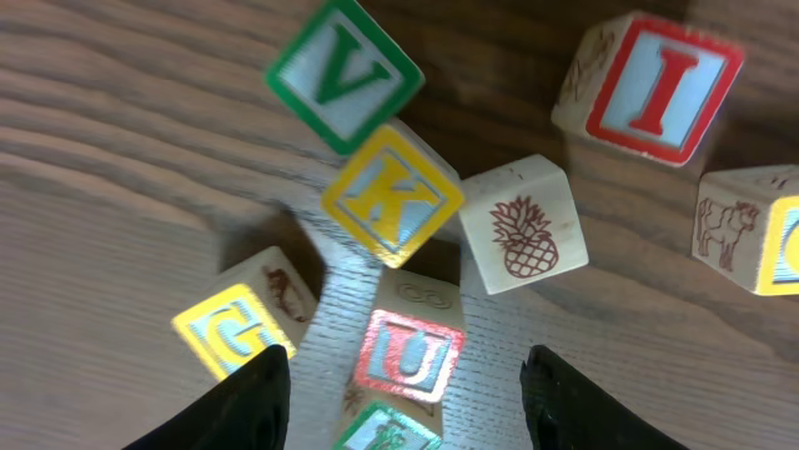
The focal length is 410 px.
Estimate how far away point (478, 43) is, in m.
0.124
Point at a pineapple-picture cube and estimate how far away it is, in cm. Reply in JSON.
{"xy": [519, 219], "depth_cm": 11.1}
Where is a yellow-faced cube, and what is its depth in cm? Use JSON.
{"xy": [392, 199], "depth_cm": 11.1}
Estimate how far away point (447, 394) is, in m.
0.169
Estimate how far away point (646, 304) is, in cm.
15.0
